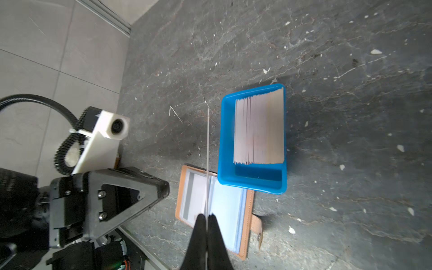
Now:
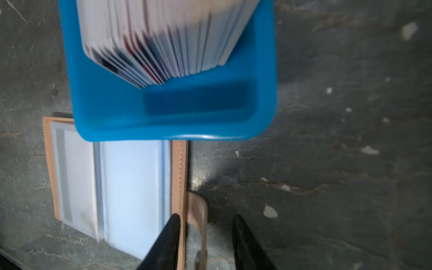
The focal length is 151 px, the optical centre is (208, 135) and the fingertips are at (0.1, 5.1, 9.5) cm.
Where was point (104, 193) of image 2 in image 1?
[209, 207]
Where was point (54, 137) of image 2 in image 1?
[188, 175]
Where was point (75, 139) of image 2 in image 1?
[199, 179]
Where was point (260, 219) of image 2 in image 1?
[287, 233]
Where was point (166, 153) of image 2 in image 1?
[244, 193]
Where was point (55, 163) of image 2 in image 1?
[184, 188]
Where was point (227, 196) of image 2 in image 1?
[271, 219]
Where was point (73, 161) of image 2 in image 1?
[195, 189]
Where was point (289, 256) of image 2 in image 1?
[301, 255]
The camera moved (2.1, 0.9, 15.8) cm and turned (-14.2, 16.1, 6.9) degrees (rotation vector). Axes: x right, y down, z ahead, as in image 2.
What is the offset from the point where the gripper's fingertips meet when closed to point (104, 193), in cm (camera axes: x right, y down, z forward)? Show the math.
Same point in image 1: (209, 207)
Lens distortion: small
Without the rotation = (209, 207) rotated by (14.2, -16.1, -6.9) degrees = (173, 168)
Shift in x = 173 - 104 = 69 px
Pixels from centre = 173 - 208 = -35 px
Depth = (focal length * move right - pixels from centre * move ahead) / shift = (151 * 2.1 - (-35) * 15.8) / 69 = (317.1 - (-553)) / 69 = 870.1 / 69 = 12.6 cm
Right of the camera: about -8.6 cm
Down from the camera: about 4.5 cm
Offset = (right, down, depth) - fingertips = (-8.6, 4.5, 12.6) - (0.1, 5.1, 9.5) = (-8.7, -0.6, 3.1) cm
Between the fingers? no
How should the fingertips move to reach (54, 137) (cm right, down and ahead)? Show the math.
Same point in image 1: (188, 175)
Lens distortion: small
Without the rotation = (188, 175) rotated by (14.2, -16.1, -6.9) degrees = (147, 143)
Shift in x = 147 - 54 = 93 px
Pixels from centre = 147 - 208 = -61 px
Depth = (focal length * move right - pixels from centre * move ahead) / shift = (151 * 2.1 - (-61) * 15.8) / 93 = (317.1 - (-963.8)) / 93 = 1280.9 / 93 = 13.8 cm
Right of the camera = (x - centre x) * depth / focal length = (54 - 208) * 13.8 / 151 = -14.1 cm
Down from the camera = (y - centre y) * depth / focal length = (137 - 135) * 13.8 / 151 = 0.2 cm
Offset = (right, down, depth) - fingertips = (-14.1, 0.2, 13.8) - (0.1, 5.1, 9.5) = (-14.2, -4.9, 4.3) cm
Between the fingers? no
